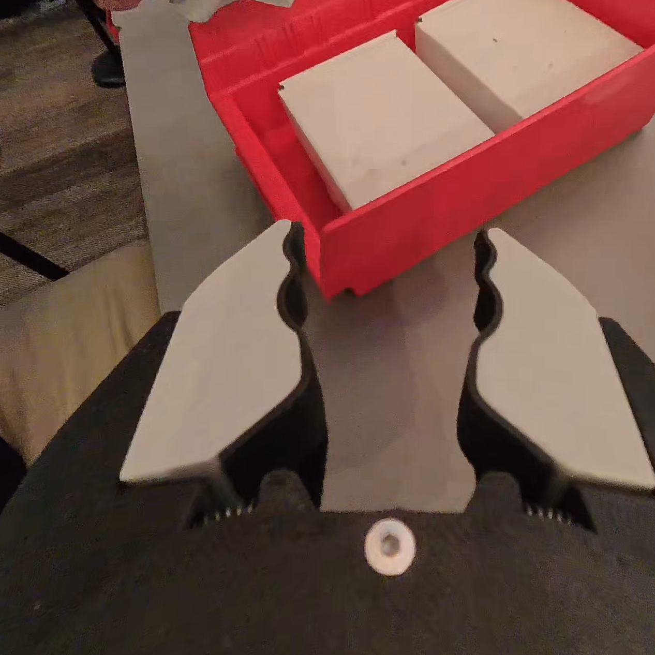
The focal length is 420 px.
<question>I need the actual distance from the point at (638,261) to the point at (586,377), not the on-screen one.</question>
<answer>0.237 m.</answer>
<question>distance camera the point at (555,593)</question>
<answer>0.048 m.</answer>
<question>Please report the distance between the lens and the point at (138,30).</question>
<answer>0.479 m.</answer>
